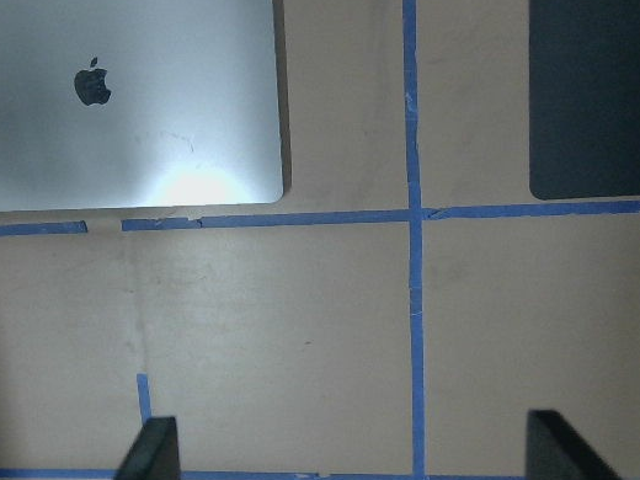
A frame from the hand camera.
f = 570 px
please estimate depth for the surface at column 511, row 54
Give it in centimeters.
43.1 cm
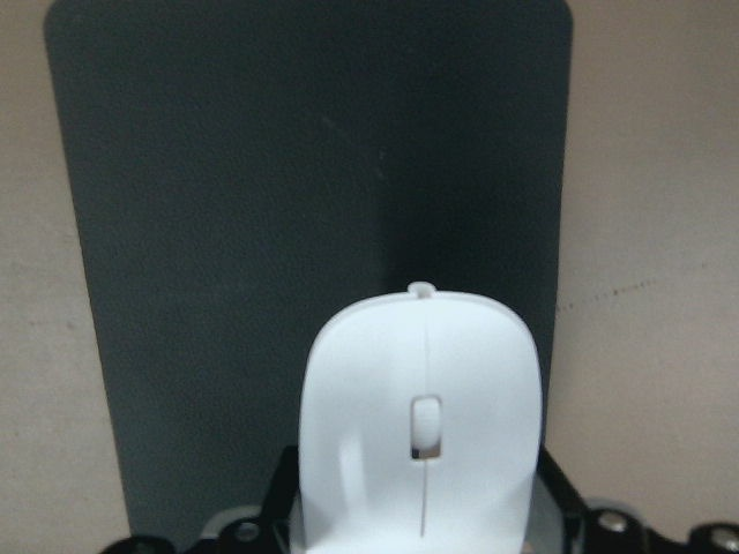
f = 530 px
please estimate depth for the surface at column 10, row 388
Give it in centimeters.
19.0 cm
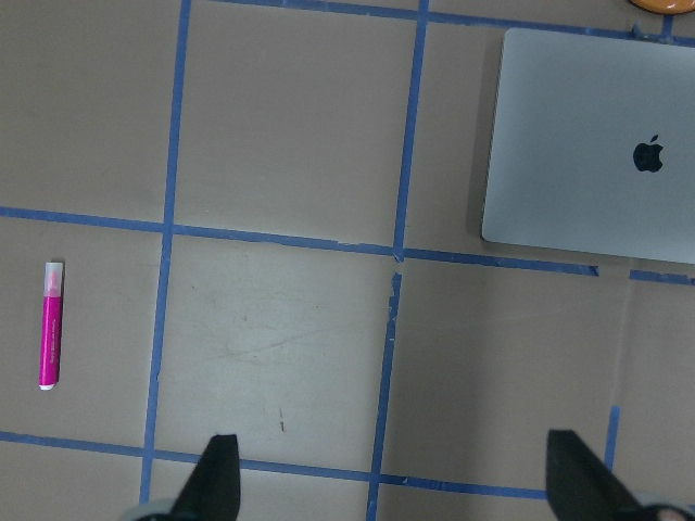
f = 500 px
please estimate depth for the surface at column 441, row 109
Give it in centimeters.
50.6 cm
